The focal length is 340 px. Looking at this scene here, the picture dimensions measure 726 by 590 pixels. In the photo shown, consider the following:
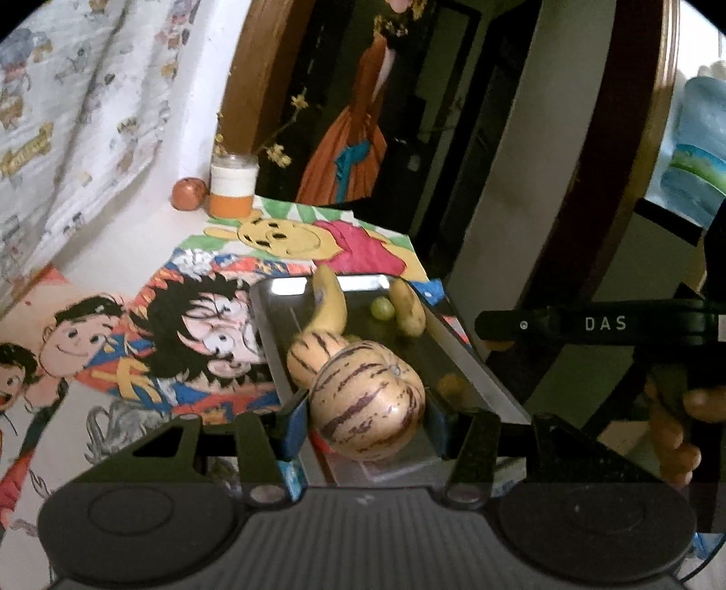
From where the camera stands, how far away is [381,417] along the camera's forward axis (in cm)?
12.1

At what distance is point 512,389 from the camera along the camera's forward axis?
3.296ft

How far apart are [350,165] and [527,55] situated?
1.196m

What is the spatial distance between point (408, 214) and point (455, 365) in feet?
6.948

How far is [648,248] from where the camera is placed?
558 mm

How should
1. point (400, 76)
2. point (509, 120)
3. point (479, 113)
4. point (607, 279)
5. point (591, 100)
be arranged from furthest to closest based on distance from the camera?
point (479, 113) → point (509, 120) → point (400, 76) → point (591, 100) → point (607, 279)

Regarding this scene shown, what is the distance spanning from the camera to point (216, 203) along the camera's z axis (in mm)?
514

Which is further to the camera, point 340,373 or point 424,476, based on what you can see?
point 424,476

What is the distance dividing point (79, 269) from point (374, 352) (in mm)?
390

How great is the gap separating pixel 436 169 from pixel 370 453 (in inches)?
101.25

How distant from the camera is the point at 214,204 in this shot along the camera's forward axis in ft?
1.695

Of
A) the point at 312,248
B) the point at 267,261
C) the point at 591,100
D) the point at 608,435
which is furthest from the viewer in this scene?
the point at 591,100

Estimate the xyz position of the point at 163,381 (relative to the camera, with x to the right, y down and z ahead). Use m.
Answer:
(-0.159, 0.053, 0.227)

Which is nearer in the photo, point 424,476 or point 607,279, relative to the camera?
point 424,476

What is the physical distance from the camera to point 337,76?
77.7 centimetres

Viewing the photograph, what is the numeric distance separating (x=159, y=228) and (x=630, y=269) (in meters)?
0.967

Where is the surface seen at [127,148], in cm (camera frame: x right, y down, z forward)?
(-29.9, -20.8, 30.6)

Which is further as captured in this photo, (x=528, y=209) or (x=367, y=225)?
(x=528, y=209)

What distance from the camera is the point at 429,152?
216.8 centimetres

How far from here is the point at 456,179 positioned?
7.610 ft

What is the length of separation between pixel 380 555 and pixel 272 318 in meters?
0.314

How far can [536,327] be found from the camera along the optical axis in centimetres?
16.9

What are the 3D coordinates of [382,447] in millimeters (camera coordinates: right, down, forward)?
(7, 52, 124)
